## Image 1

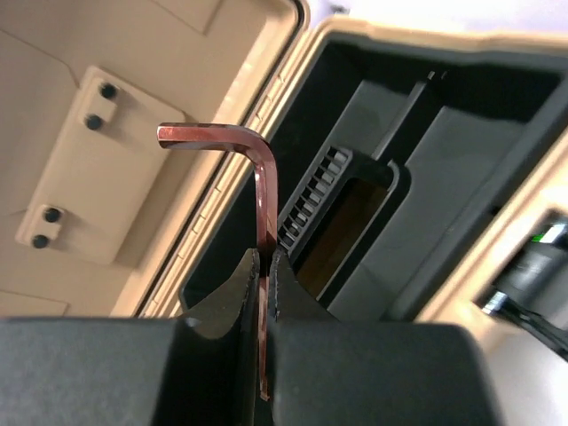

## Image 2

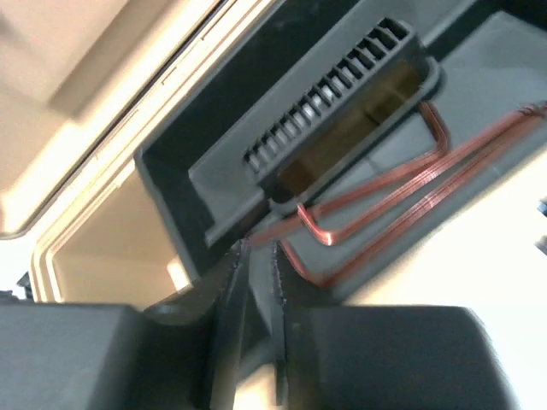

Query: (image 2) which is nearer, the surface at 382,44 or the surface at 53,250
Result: surface at 382,44
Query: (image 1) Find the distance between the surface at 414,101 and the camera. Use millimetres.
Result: 224
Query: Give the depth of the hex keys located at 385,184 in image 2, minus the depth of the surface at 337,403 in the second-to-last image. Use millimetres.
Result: 186
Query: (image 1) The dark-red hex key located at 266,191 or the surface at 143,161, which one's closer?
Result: dark-red hex key located at 266,191
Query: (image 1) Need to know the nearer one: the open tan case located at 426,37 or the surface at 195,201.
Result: open tan case located at 426,37
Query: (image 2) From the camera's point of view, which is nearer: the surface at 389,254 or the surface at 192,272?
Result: surface at 389,254
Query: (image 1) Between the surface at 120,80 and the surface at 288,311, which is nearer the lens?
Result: surface at 288,311
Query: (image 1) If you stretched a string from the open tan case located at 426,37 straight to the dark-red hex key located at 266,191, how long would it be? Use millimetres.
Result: 152
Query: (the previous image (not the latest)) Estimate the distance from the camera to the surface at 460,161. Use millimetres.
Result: 211
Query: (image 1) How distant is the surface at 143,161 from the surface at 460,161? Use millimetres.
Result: 261
